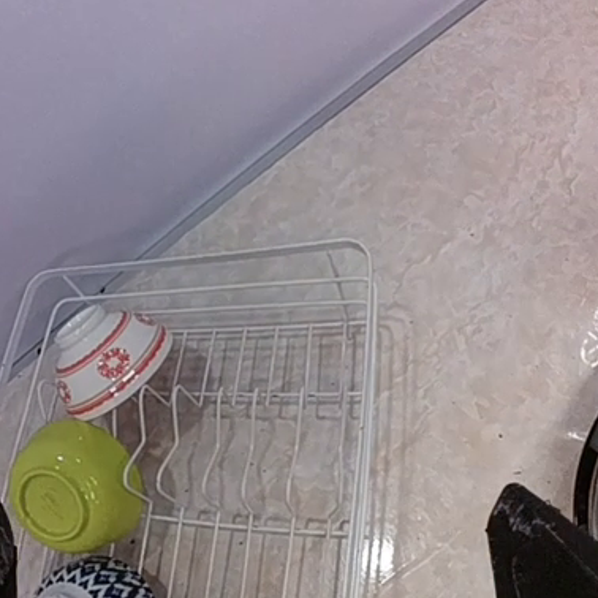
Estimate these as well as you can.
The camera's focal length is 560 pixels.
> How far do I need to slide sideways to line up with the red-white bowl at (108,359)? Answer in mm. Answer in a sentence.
The lateral move that lines the hand up with the red-white bowl at (108,359) is 101 mm to the left.
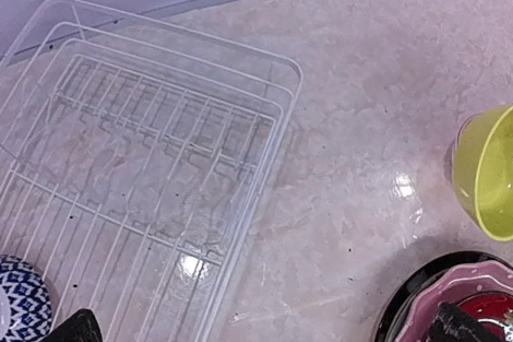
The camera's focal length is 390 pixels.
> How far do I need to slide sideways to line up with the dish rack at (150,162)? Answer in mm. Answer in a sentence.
The lateral move that lines the hand up with the dish rack at (150,162) is 125 mm to the left.
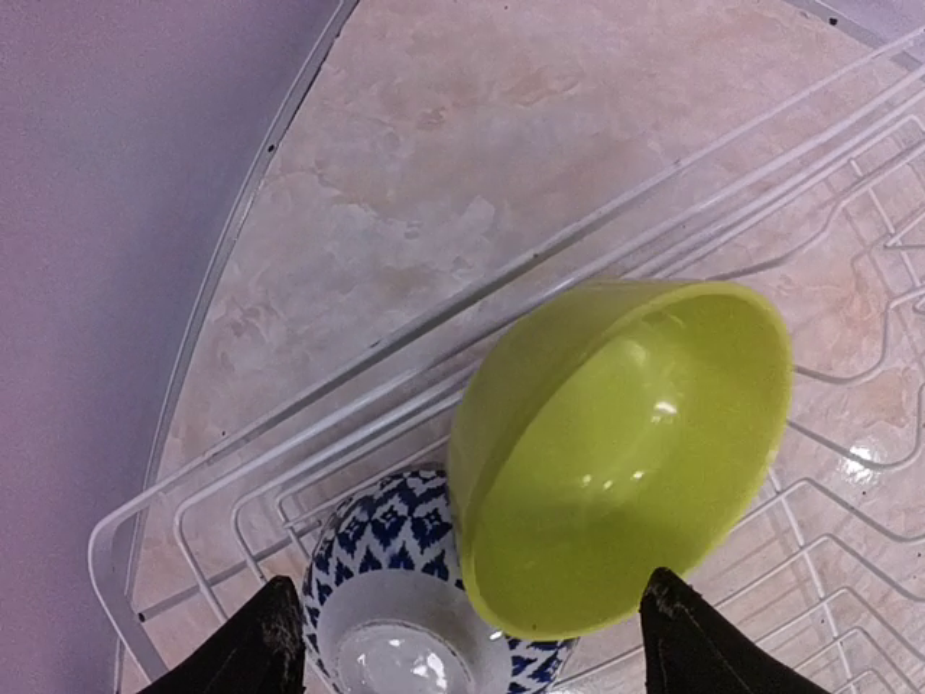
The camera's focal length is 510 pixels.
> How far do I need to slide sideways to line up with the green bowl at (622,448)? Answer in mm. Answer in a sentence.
The lateral move that lines the hand up with the green bowl at (622,448) is 51 mm to the right.
